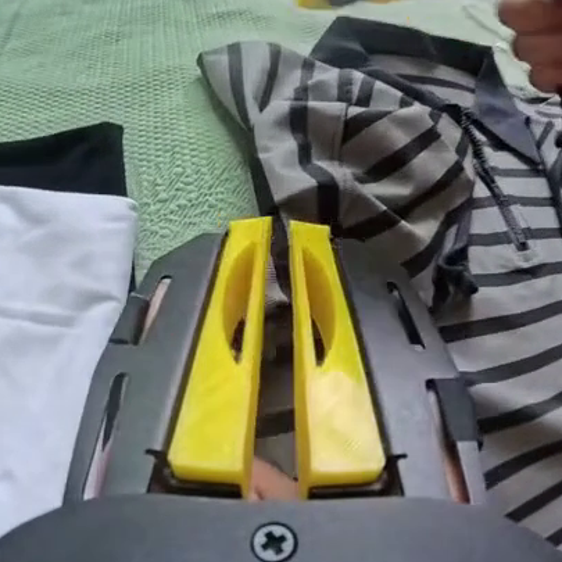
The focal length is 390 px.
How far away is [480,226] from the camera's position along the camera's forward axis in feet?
1.06

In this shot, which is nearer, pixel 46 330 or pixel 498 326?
pixel 46 330

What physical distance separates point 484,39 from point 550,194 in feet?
1.48

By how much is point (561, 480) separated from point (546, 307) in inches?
5.89

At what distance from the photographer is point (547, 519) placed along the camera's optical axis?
0.744 ft

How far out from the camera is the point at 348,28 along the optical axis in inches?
14.84

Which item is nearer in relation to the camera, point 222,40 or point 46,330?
point 46,330

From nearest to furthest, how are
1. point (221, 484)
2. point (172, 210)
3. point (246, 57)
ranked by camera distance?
point (221, 484), point (172, 210), point (246, 57)

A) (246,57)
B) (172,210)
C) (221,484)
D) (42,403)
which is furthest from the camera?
(246,57)

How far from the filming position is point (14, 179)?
244mm

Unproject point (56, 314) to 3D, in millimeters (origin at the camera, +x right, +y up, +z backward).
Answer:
(-124, -20, -196)

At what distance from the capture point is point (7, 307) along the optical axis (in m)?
0.19

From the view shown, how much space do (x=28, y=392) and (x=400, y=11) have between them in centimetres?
76.3

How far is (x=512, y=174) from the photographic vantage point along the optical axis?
1.216 feet

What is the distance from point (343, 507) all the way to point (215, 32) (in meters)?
0.49

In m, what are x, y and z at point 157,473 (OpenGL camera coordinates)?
(-0.022, -0.035, -0.065)

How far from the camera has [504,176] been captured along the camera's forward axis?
1.195 feet

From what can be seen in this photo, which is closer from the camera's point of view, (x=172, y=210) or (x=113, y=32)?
(x=172, y=210)

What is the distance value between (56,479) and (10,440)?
1.29 inches

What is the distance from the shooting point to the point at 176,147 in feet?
0.99

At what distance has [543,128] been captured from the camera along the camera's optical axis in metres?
0.40

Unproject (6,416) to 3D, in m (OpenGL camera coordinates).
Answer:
(-0.139, -0.072, -0.165)

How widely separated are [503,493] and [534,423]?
0.06 meters
